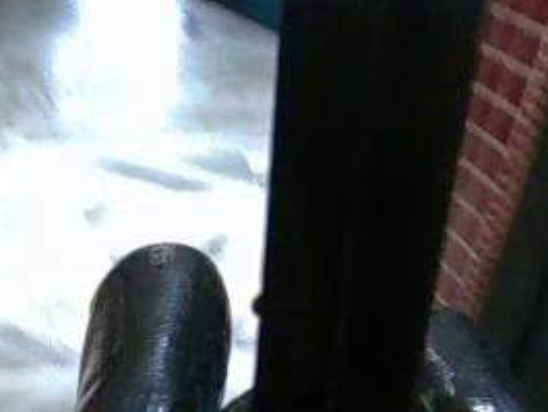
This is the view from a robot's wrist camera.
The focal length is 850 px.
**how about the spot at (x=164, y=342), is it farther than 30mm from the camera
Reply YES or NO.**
YES.

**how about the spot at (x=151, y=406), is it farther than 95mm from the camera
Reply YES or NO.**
NO.

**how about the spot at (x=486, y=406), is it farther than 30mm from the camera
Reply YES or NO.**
YES.

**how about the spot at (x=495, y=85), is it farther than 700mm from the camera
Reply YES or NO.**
YES.

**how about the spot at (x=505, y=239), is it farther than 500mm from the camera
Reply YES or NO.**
YES.

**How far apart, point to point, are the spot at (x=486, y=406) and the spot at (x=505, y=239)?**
Roughly 1.054m.

